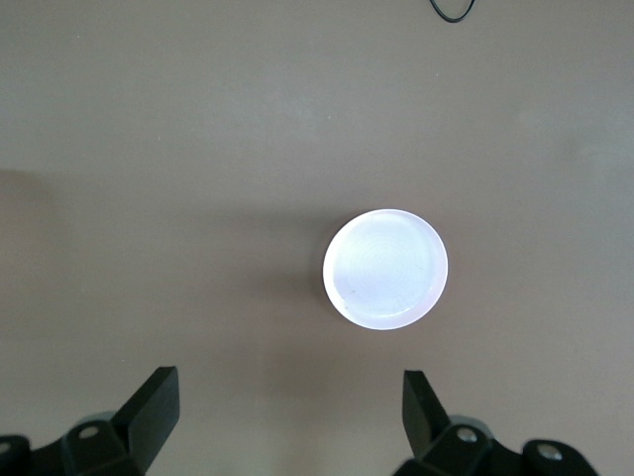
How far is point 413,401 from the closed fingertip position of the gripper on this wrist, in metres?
0.055

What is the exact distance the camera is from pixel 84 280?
57.7 centimetres

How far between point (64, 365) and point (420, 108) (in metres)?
0.673

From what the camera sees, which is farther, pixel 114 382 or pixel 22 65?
pixel 114 382

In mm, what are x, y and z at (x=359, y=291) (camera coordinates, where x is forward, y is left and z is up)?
(586, -60, -78)

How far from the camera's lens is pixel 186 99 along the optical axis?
0.531m

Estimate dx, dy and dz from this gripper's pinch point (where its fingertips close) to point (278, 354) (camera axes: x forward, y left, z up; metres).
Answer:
(0.446, 0.054, -0.123)

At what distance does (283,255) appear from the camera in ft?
1.898

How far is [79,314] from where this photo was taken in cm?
58.7

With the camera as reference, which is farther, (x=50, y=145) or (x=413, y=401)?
(x=50, y=145)

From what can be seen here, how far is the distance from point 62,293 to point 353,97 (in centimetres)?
52.2

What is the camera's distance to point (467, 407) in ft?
2.095

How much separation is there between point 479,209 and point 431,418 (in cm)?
51.4

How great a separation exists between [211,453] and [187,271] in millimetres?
319

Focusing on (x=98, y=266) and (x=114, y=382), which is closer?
(x=98, y=266)

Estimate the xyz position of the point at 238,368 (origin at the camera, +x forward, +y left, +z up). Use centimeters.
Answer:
(61.3, 13.0, -20.6)

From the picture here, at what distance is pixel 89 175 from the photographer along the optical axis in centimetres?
54.7

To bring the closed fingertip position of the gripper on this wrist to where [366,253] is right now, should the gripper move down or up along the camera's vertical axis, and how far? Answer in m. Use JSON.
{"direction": "up", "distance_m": 0.039}

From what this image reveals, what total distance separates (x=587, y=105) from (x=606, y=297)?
30.0 cm

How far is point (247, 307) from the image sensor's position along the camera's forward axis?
593 mm

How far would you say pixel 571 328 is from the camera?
2.024ft

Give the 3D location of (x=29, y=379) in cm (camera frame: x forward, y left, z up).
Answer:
(60.5, 46.3, -22.3)

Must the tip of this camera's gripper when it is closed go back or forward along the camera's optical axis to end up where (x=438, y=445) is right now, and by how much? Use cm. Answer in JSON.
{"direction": "back", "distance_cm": 6.2}

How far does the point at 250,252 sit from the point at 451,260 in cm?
30.7

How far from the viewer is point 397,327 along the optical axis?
23.11 inches

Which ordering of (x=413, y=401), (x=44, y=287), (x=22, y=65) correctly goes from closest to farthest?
(x=413, y=401) → (x=22, y=65) → (x=44, y=287)

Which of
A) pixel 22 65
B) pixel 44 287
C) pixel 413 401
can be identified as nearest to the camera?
pixel 413 401
